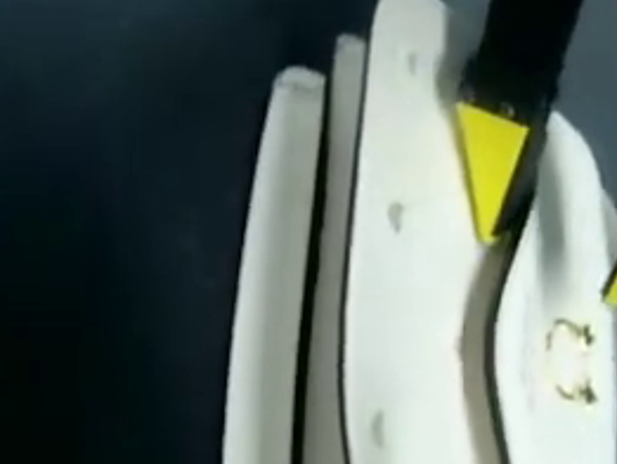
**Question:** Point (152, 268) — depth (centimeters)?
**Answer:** 13.2 cm

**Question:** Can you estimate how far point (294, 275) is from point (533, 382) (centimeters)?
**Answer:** 7.9 cm

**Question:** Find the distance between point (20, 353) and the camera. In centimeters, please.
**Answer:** 10.6 cm

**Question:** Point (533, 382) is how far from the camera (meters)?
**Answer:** 0.136 m

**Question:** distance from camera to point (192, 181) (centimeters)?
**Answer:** 14.6 cm

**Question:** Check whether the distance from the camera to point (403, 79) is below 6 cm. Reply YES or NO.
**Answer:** NO

